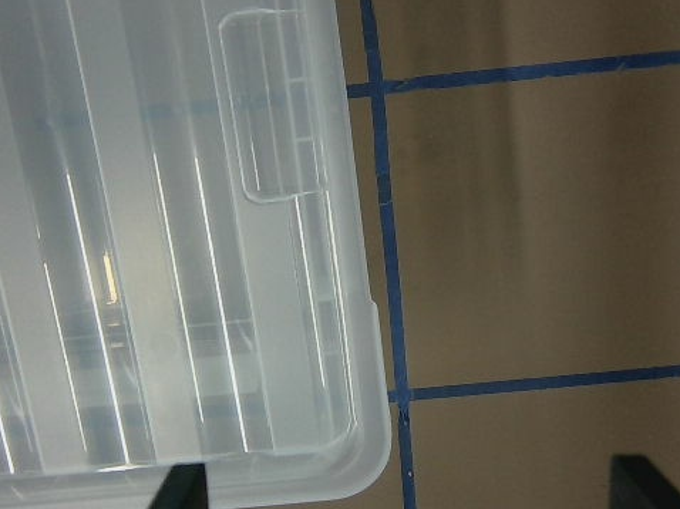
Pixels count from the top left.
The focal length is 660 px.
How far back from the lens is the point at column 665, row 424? 52.8cm
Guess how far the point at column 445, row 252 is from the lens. 49.9cm
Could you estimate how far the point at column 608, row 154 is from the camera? 47.8cm
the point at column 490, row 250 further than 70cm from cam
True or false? false
